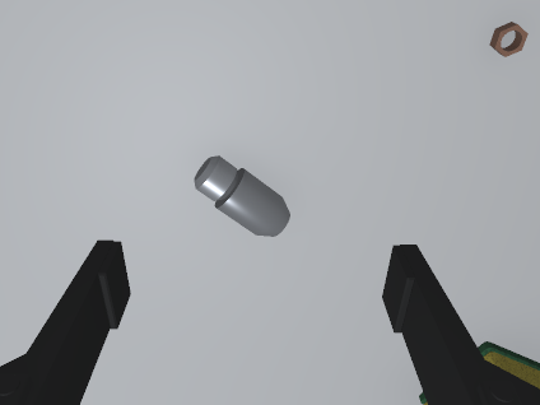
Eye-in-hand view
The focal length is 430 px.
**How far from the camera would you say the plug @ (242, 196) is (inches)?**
roughly 7in

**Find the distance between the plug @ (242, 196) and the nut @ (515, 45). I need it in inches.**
roughly 4in

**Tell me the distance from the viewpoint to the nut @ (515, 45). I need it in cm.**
roughly 16cm

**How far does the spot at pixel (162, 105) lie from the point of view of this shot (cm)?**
roughly 17cm

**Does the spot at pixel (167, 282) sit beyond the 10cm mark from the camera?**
yes

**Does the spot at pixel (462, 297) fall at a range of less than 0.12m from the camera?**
no

